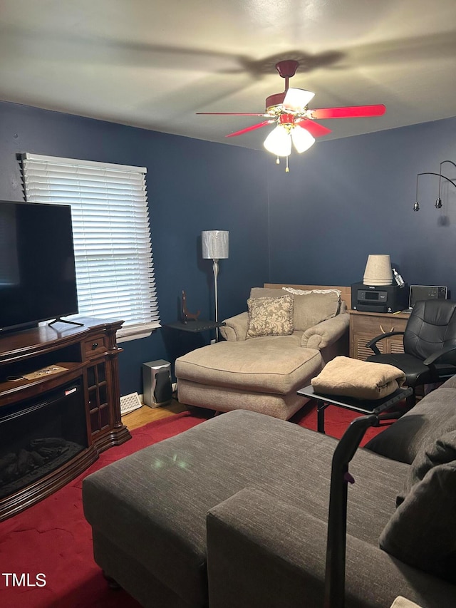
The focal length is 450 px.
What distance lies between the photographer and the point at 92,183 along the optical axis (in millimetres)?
3559

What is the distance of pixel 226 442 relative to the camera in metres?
2.05

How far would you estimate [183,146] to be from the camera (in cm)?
427

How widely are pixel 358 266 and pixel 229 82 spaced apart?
2.56 metres

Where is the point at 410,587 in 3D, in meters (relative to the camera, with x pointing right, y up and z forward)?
(0.41, -0.64, 1.01)

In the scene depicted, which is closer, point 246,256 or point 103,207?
point 103,207

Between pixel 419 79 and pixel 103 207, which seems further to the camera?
pixel 103 207

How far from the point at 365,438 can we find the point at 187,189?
272 centimetres

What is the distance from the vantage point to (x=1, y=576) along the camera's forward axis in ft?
6.54

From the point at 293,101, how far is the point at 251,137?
210 centimetres

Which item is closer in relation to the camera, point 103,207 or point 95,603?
point 95,603

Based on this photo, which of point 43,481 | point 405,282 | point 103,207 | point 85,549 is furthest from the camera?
point 405,282

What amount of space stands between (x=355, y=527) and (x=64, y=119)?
3.26 m

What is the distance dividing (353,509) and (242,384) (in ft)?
5.86

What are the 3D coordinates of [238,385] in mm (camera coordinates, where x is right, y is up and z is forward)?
(76, -595, 3309)

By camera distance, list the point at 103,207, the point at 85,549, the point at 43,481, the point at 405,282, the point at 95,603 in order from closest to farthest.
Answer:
the point at 95,603
the point at 85,549
the point at 43,481
the point at 103,207
the point at 405,282

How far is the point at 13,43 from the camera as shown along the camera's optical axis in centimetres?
212

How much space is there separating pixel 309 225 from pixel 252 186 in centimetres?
77

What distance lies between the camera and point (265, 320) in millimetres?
4262

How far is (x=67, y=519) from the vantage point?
2379 mm

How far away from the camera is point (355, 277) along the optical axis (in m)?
4.75

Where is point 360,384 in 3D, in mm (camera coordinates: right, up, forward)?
(555, -338, 1896)

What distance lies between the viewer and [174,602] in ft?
5.00
